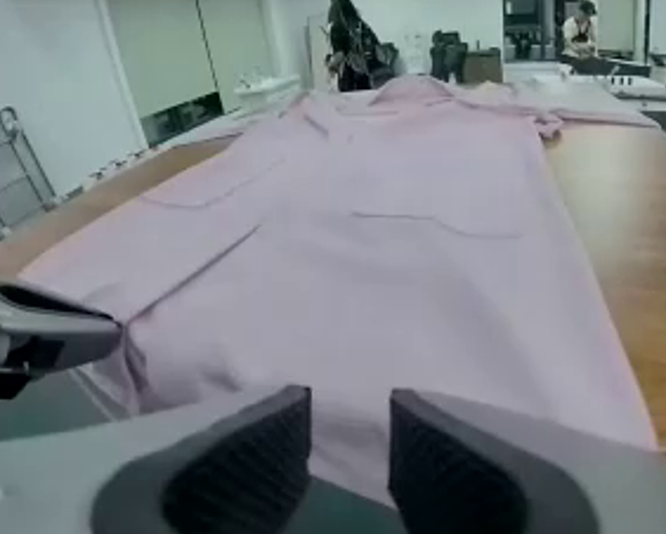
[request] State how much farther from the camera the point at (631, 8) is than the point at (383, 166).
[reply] approximately 345.5 centimetres
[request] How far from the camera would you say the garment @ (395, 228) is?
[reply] approximately 31.4 centimetres
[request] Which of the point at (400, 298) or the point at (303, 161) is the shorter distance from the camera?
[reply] the point at (400, 298)
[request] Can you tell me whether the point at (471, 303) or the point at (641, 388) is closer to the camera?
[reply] the point at (641, 388)
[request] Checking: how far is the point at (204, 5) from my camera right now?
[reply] approximately 429.9 centimetres
